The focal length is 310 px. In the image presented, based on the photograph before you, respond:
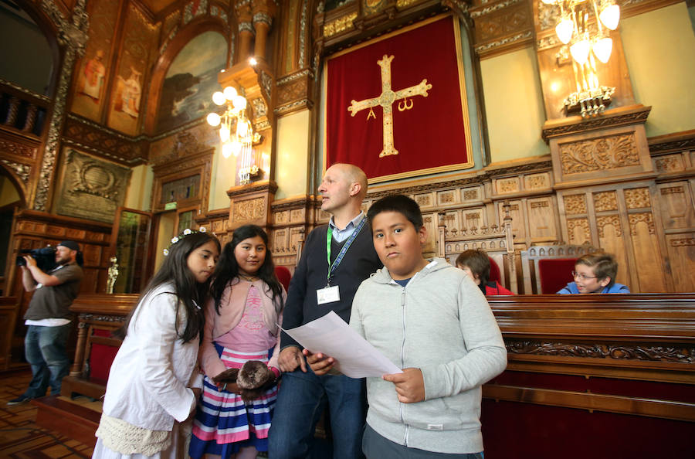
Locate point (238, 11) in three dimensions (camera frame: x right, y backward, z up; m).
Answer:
(-2.18, -6.20, 4.33)

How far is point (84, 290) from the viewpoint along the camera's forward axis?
634cm

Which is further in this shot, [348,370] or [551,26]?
[551,26]

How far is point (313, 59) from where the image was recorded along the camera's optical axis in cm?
578

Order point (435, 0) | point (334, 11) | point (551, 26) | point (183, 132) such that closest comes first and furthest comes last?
point (551, 26), point (435, 0), point (334, 11), point (183, 132)

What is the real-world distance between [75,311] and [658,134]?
5.83m

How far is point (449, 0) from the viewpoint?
4555mm

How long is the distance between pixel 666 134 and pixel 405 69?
11.0 ft

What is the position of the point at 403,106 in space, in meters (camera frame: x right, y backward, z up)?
(0.87, -4.85, 1.92)

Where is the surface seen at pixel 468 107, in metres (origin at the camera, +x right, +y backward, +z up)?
(1.72, -4.42, 1.74)

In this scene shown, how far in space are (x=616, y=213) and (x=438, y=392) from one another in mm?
3499

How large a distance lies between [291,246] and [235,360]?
3.71m

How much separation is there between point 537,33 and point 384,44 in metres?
2.37

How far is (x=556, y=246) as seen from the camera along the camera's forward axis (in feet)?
9.16

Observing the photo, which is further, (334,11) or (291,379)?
(334,11)

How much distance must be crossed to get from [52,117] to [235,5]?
431cm

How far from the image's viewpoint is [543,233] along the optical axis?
3.55 meters

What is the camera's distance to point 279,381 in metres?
1.39

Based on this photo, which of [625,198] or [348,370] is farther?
[625,198]

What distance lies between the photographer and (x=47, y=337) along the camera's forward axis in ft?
9.61

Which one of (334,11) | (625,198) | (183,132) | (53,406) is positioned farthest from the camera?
(183,132)

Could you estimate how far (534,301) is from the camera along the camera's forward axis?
125cm

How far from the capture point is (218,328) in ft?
4.71
